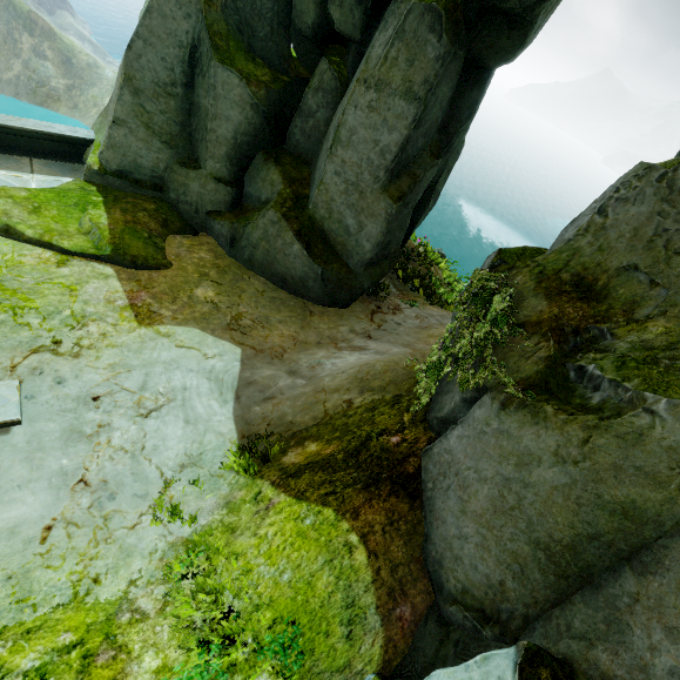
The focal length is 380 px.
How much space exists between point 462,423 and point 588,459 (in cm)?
132

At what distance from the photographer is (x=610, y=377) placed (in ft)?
12.2

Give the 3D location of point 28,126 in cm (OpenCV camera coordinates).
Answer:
(-912, -623, 1106)

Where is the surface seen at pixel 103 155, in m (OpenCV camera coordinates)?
(-6.53, -5.07, 10.45)

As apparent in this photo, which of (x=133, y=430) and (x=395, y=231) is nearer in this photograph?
(x=133, y=430)

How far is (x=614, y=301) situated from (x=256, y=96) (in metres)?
9.54

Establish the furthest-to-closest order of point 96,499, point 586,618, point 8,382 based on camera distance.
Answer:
point 8,382 → point 96,499 → point 586,618

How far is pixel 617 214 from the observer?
16.1ft

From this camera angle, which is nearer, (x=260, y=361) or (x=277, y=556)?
(x=277, y=556)

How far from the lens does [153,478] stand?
5.88 meters

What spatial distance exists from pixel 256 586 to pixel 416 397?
3.31m

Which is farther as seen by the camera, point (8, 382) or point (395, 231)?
point (395, 231)

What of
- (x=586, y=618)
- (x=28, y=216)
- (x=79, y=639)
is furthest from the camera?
(x=28, y=216)

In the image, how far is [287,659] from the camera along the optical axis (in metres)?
3.92

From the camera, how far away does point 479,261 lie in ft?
241

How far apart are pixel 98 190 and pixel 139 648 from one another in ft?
35.5

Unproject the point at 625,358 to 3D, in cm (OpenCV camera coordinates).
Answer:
(288, 20, 384)

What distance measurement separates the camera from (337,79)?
9.98 m

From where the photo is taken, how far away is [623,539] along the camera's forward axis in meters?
3.06

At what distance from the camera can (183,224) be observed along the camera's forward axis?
10831 millimetres

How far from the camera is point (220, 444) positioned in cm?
666

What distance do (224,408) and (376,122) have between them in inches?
285

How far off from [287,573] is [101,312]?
20.6 feet
